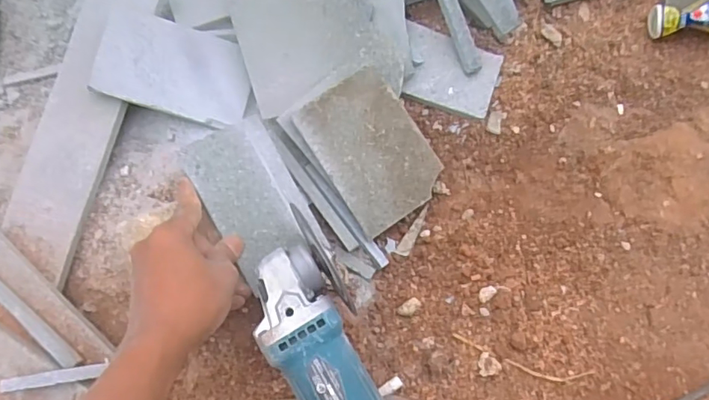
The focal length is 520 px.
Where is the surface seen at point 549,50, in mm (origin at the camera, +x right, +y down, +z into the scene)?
(230, -176, 615)

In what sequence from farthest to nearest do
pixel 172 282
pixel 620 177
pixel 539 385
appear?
1. pixel 620 177
2. pixel 539 385
3. pixel 172 282

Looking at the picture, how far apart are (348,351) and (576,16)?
49.8cm

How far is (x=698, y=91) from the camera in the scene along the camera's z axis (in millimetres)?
616

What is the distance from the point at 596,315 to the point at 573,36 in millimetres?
327

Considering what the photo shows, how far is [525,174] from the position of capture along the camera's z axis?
57.6 centimetres

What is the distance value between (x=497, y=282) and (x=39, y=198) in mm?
472

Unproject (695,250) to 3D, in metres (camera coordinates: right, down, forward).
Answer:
(0.356, 0.053, 0.543)

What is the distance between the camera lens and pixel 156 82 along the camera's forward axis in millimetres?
535

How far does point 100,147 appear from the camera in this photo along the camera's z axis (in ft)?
1.752

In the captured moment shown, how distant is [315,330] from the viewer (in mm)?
390

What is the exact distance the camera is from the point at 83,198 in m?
0.528

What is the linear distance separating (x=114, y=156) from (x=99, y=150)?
2.1 centimetres

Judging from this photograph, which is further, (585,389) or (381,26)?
(381,26)

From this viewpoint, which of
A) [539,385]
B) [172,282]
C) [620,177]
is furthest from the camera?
[620,177]

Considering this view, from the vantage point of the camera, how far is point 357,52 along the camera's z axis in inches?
21.77

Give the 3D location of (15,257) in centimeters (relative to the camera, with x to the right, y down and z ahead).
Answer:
(-33.2, 5.6, 51.0)

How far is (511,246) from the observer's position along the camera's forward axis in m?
0.549

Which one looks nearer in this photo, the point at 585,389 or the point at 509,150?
the point at 585,389

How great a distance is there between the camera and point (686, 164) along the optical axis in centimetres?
57.3

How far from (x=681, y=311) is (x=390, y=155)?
0.332 metres

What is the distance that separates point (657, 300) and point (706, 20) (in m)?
0.331
